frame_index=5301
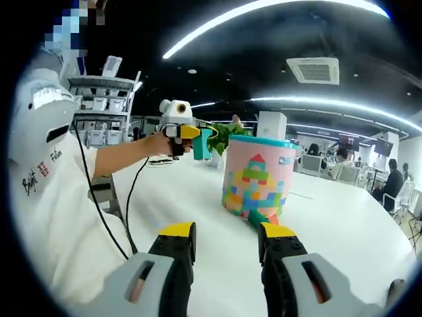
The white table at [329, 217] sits 316 millimeters from the camera.
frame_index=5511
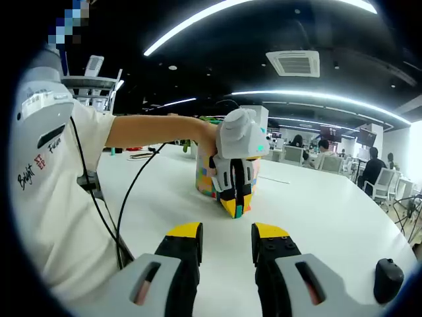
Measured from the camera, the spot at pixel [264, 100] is 4792 millimeters away.
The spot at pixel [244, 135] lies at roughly 189 millimeters from the camera.
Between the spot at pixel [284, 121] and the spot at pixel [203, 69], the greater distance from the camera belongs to the spot at pixel [284, 121].
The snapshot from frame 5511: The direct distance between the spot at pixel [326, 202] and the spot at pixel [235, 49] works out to 2813 millimeters.
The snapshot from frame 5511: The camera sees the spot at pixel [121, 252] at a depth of 129 millimeters.
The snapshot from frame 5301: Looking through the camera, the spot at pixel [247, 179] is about 321 millimeters away.
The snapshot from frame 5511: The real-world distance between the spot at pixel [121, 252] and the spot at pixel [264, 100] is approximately 5561 millimeters.
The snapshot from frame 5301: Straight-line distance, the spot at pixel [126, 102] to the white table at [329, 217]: 2943 millimeters.
